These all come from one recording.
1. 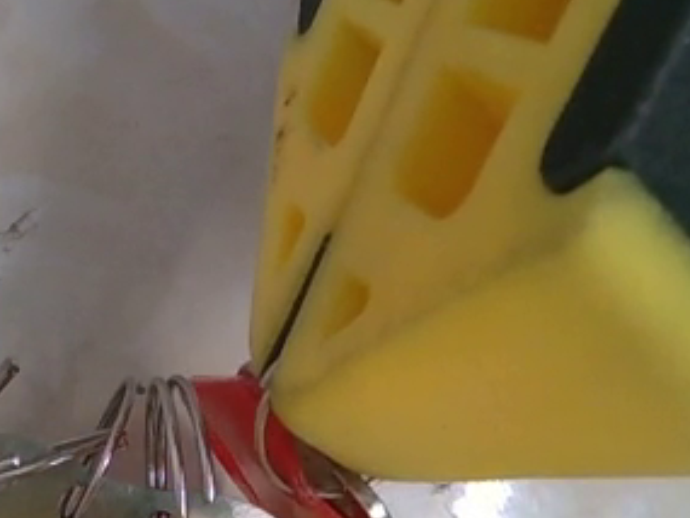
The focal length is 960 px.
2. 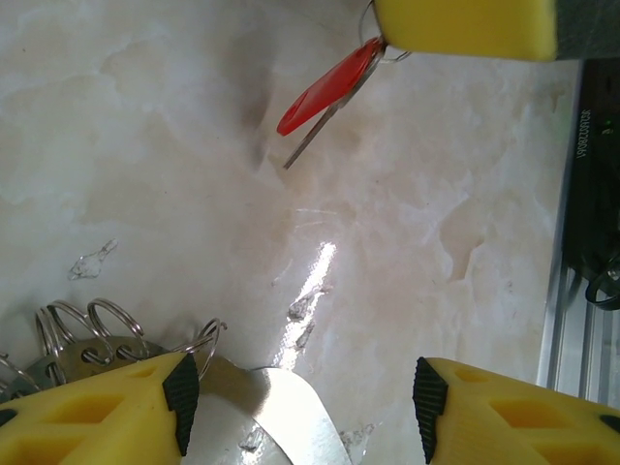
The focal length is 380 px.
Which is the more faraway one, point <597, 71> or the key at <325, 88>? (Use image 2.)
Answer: point <597, 71>
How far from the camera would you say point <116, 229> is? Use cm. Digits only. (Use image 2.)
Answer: 12.1
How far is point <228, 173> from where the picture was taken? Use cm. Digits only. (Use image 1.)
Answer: 15.4
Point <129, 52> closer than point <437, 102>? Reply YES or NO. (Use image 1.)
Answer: NO
